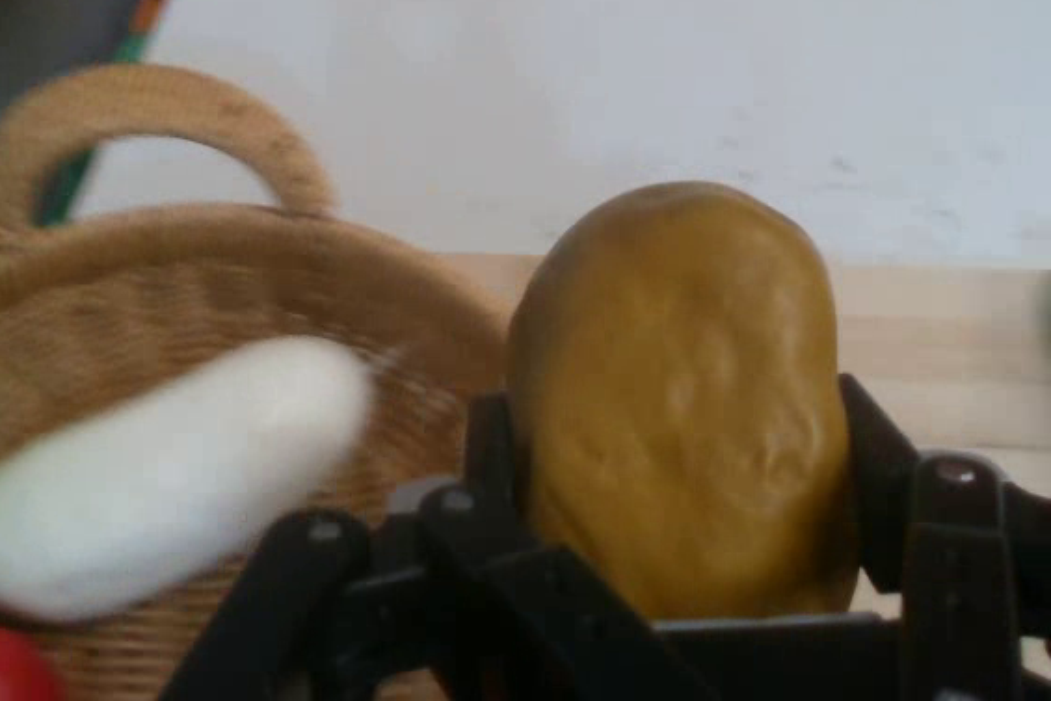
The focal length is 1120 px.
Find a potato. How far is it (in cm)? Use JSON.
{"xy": [678, 396], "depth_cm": 15.6}
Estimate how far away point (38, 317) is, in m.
0.365
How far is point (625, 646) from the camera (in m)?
0.098
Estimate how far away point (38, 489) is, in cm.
32.1
